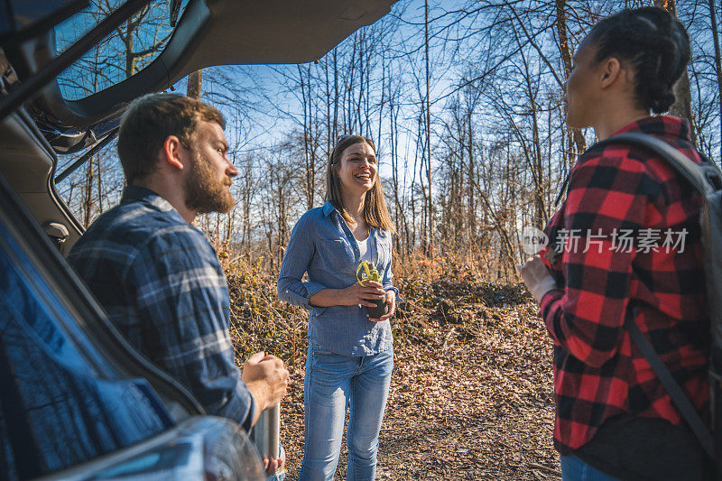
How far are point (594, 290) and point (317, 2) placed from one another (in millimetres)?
1165

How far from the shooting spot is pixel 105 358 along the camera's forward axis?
0.88m

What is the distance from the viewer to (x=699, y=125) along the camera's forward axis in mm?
16188

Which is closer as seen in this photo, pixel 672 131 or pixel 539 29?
pixel 672 131

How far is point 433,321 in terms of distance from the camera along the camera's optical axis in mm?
8273

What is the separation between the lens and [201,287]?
1.19m

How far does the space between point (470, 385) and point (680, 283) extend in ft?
17.8

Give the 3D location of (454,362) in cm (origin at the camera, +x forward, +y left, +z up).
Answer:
(711, -150, -195)

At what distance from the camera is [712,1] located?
7.82 metres

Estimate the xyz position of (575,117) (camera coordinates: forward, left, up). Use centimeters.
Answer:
(160, -77, 44)

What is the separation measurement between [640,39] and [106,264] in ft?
5.54

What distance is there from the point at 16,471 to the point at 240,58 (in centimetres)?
141

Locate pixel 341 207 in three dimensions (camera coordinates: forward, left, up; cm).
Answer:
(283, 12, 21)

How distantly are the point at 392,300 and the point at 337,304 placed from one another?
0.38 meters

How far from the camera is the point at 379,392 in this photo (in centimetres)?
254

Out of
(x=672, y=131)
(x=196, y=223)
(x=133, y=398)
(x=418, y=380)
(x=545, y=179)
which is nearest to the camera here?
(x=133, y=398)

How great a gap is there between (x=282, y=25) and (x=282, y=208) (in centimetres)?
2269

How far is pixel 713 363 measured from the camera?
1167 millimetres

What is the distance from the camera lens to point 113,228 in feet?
3.86

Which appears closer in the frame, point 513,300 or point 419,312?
point 419,312

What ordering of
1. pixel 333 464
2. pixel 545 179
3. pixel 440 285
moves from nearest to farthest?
1. pixel 333 464
2. pixel 440 285
3. pixel 545 179

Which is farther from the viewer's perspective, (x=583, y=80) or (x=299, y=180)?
(x=299, y=180)

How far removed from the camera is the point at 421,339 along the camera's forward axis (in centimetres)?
767
